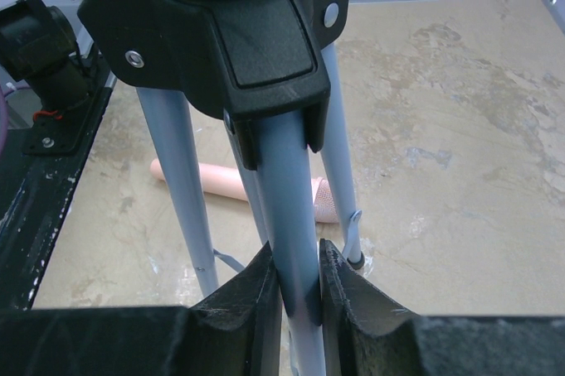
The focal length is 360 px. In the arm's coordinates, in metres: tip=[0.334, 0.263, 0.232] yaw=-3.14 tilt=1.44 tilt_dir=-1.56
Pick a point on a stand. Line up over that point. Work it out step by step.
Stand: at (290, 166)
Spot straight below the gripper: (299, 267)
Offset right in the image ~ 0.000 m
Offset up in the image ~ -0.006 m, ignoring height (the point only appears above the landing spot because of the viewpoint)
Image right, in the arm's axes = (cos(yaw), sin(yaw)) = (cos(-3.14), sin(-3.14)) = (-1.000, -0.002)
Image up, in the arm's axes = (-sin(yaw), cos(yaw)) = (0.002, -1.000)
Move = offset right * image right + offset up * image up = 0.000 * (-1.000, -0.002) + (-0.006) * (0.002, -1.000) = (0.000, 0.006) m
Goal = tip + move = (0.334, 0.263) + (0.000, 0.006) = (0.334, 0.269) m
Distance to move = sqrt(0.000**2 + 0.006**2) = 0.006 m
Already lined up (within 0.02 m)? 0.006 < 0.02, so yes
